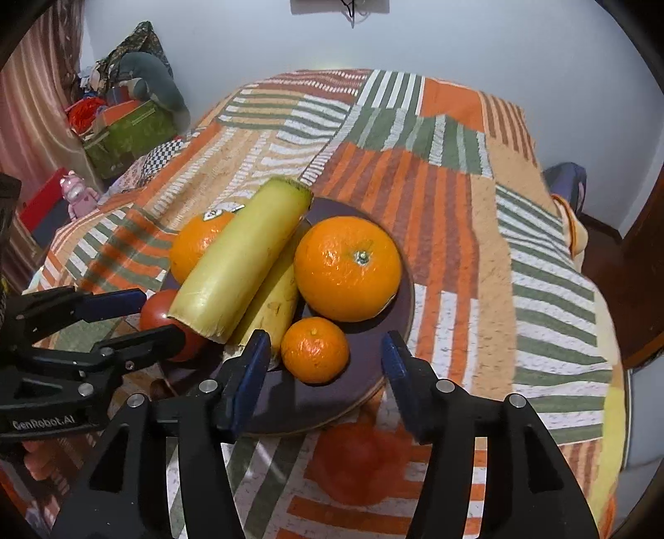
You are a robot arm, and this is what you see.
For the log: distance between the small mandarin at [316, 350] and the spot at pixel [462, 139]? They're about 13.8 inches apart.
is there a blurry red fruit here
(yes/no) yes
